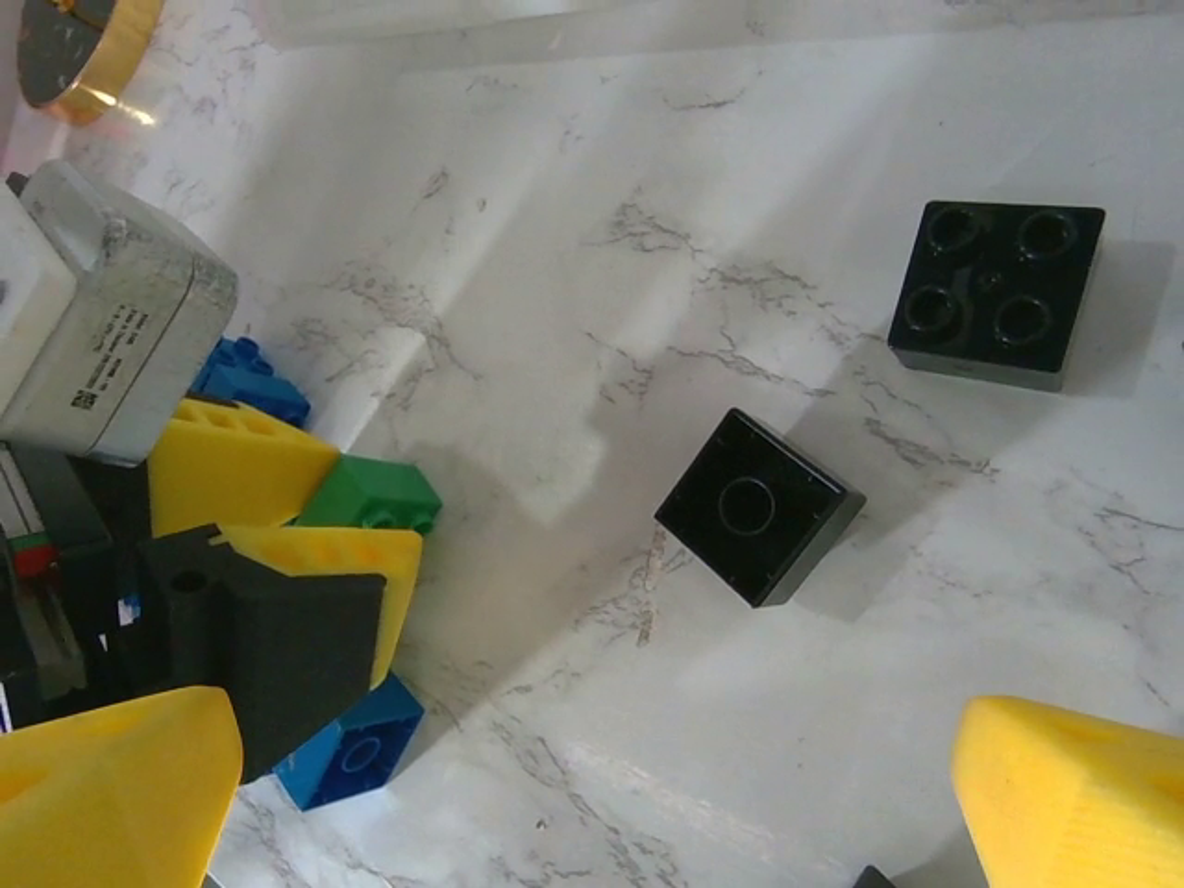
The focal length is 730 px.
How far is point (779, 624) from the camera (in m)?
0.17
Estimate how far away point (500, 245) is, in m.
0.24
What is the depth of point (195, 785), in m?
0.09
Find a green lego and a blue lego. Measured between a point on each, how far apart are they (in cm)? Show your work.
Green lego: at (376, 494), depth ~ 21.7 cm
Blue lego: at (352, 759), depth ~ 21.5 cm
Offset across the image ~ 7.9 cm
Depth offset = 21.7 - 21.5 = 0.2 cm
Total distance = sqrt(offset across the image**2 + depth offset**2) = sqrt(7.9**2 + 0.2**2) = 7.9 cm
